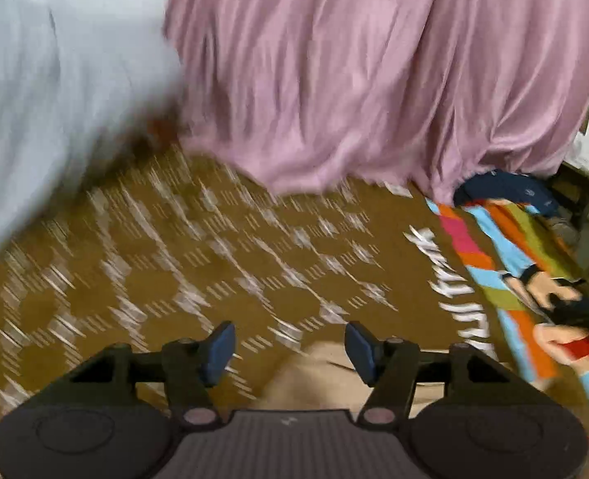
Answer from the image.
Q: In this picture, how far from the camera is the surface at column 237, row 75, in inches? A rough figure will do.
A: I'd say 30 inches.
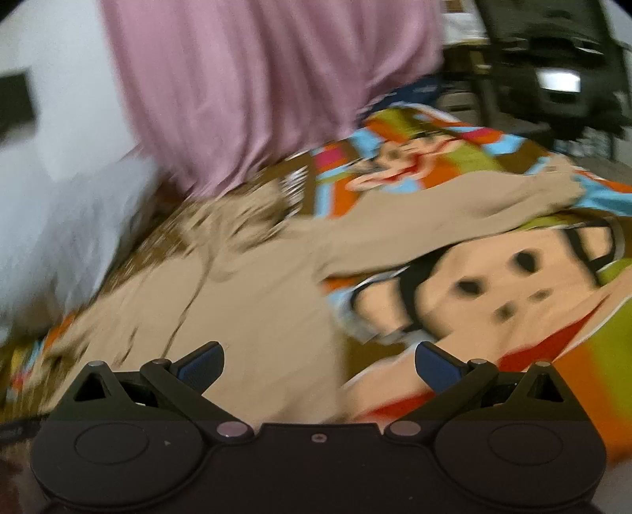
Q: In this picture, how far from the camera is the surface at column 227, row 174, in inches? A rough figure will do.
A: I'd say 42 inches.
